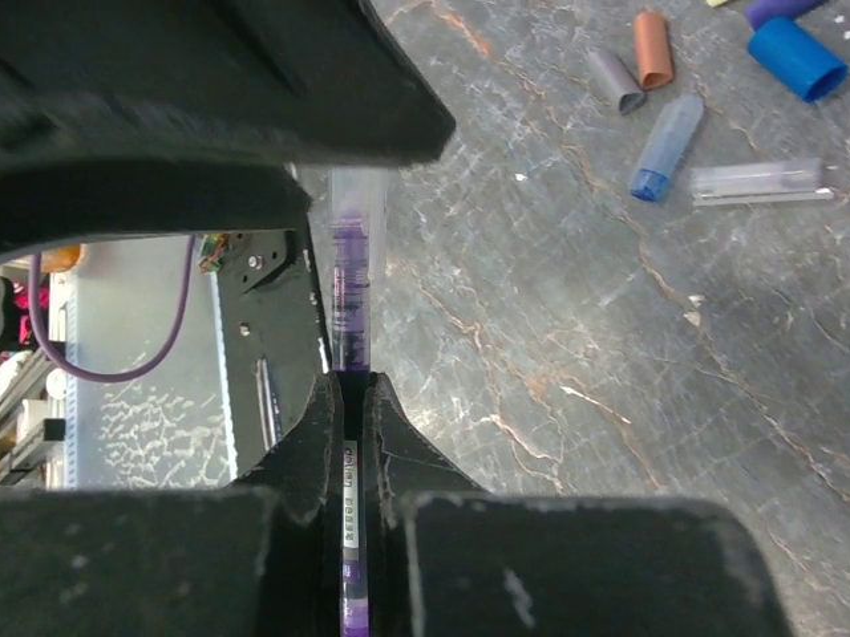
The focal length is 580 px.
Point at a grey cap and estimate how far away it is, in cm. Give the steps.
Location: (622, 92)
Edges: (592, 49), (634, 109)
Size in pixels = √((634 - 592)² + (109 - 49)²) = 73 px
Physical size ≈ 3.4 cm
Depth = focal length × physical size / size in pixels = 580 × 3.4 / 73 = 27.0 cm
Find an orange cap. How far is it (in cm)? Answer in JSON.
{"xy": [650, 25], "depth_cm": 24.6}
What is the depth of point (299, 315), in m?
0.409
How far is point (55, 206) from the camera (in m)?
0.136
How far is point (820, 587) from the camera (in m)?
0.187
